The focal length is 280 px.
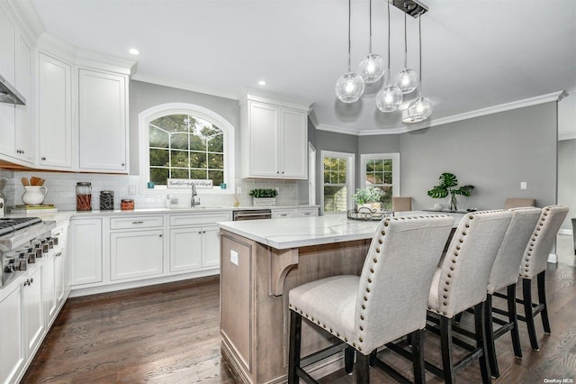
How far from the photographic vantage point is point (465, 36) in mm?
2754

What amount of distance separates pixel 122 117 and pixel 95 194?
3.26 feet

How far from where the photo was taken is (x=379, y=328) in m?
1.13

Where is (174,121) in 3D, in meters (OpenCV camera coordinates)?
(-1.63, -1.01, 4.04)

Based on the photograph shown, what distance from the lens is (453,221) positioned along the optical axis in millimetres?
1146

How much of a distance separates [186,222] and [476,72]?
4.10 meters

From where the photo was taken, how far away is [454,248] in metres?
1.42

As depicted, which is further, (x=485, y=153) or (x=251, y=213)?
(x=485, y=153)

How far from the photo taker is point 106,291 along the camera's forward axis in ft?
10.2

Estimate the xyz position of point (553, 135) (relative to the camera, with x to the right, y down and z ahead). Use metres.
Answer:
(4.13, -0.87, 4.38)

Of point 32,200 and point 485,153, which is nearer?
point 32,200

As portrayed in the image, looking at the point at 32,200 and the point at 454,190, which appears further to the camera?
the point at 454,190

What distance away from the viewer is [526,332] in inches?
91.0

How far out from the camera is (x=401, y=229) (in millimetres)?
1056

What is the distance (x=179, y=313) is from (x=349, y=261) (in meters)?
1.76

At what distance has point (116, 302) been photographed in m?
2.89

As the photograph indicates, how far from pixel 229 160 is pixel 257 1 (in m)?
2.46

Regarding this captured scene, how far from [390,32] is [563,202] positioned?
8.05m

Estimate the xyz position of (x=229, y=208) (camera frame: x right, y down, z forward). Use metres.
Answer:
(-0.77, 0.22, 3.75)

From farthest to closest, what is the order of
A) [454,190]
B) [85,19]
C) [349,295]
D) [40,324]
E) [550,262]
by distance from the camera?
[454,190] > [550,262] > [85,19] > [40,324] > [349,295]

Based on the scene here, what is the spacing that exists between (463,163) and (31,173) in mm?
6675

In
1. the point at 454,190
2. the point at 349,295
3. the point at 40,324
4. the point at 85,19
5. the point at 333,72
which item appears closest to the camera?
the point at 349,295

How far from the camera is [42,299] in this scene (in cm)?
196
